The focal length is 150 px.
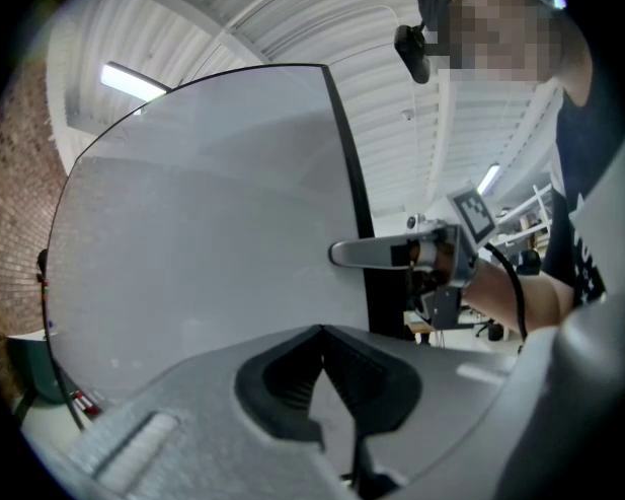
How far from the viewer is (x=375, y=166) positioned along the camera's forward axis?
2132 mm

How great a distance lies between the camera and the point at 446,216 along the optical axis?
120 millimetres

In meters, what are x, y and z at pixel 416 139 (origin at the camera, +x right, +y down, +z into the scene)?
(1.365, -1.447, 1.513)

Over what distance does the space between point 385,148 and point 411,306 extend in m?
2.318

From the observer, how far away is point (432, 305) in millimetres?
126

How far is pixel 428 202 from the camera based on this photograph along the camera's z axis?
2.987 m

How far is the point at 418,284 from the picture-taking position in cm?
15.4

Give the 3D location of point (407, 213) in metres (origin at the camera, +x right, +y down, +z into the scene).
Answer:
(2.278, -0.876, 3.273)

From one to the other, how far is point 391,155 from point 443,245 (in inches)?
95.79

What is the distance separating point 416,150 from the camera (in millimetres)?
1704

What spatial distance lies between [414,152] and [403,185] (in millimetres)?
887

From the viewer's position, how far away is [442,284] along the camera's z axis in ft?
0.403

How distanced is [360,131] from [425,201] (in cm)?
262.2

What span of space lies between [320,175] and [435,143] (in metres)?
2.546

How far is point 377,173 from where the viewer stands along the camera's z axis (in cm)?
229.5

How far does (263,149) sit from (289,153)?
33 mm

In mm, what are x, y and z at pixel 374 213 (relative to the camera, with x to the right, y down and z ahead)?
(1612, -954, 3776)

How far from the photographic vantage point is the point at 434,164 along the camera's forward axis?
6.157 ft
